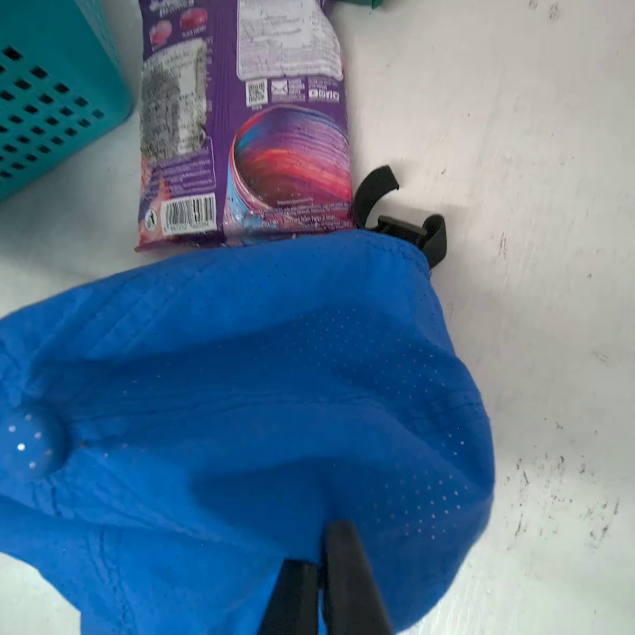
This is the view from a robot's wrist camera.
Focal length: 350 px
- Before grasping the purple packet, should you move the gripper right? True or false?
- False
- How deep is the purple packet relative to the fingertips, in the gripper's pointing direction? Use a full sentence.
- The purple packet lies ahead of the gripper tips, along the gripper axis, by 159 millimetres.
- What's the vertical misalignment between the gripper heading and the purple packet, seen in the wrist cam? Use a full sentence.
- Viewed through the wrist-mounted camera, the purple packet is displaced vertically from the gripper's boresight by 102 millimetres up.
